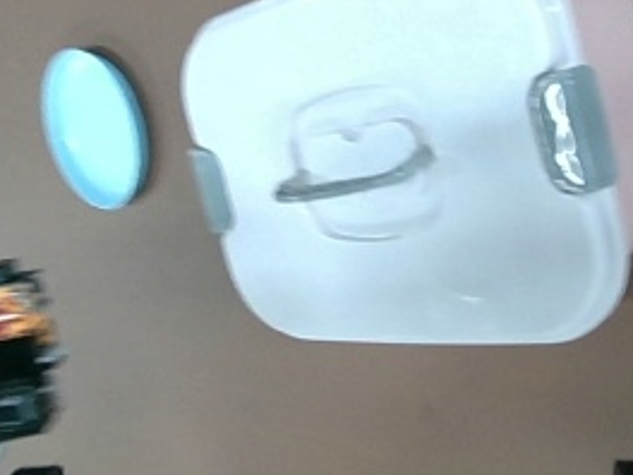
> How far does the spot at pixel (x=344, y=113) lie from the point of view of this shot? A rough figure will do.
58 cm
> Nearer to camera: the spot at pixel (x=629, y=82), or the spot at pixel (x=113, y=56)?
The spot at pixel (x=629, y=82)
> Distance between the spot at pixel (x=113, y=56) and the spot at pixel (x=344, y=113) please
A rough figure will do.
52 cm
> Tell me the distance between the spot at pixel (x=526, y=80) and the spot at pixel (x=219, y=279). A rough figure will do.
58 cm
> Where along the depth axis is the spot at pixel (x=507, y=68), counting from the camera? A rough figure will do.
48 cm
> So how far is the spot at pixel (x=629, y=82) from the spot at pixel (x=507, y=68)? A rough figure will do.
9 cm
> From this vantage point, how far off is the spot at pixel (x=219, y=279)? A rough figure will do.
101 cm
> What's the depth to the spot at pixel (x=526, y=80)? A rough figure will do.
48 cm
